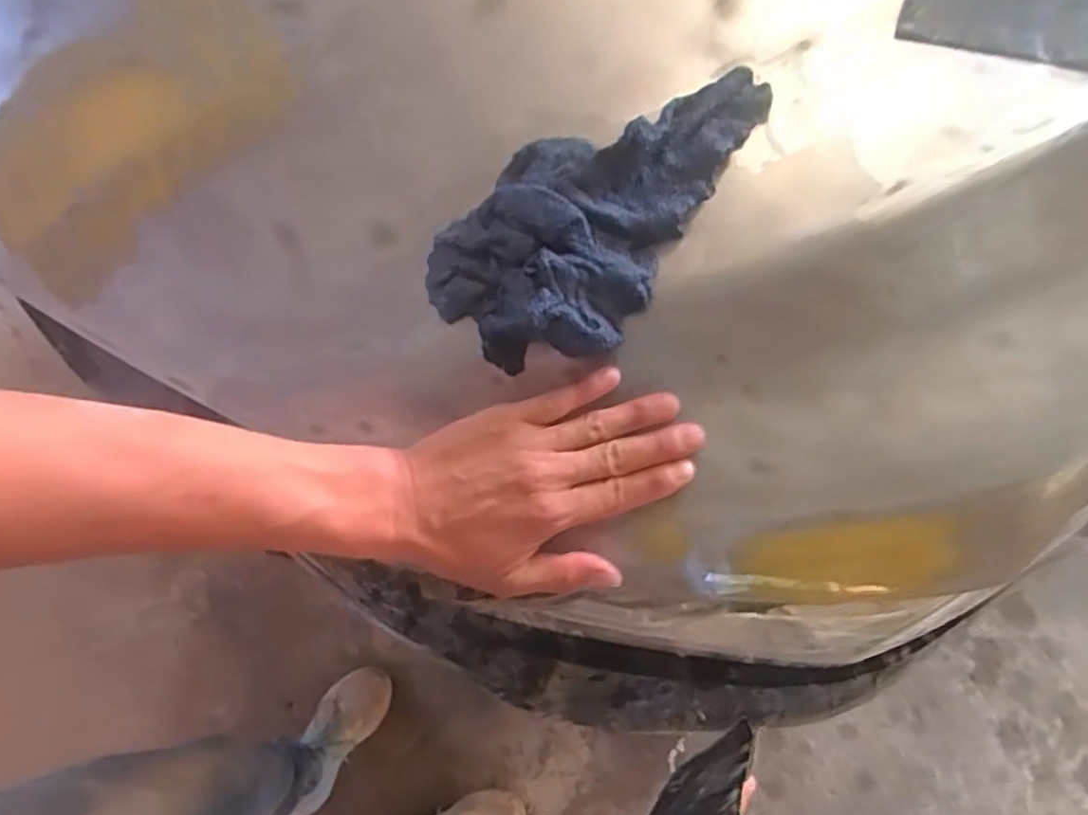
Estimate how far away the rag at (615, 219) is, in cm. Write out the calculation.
Edges: (749, 68), (481, 351)
Actual size ≈ 23.5 cm
Apparent size = √((749 - 481)² + (351 - 68)²) = 390 px
Focal length ≈ 690 px
Distance from the camera = focal length · actual size / apparent size = 690 · 23.5 / 390 = 41.6 cm
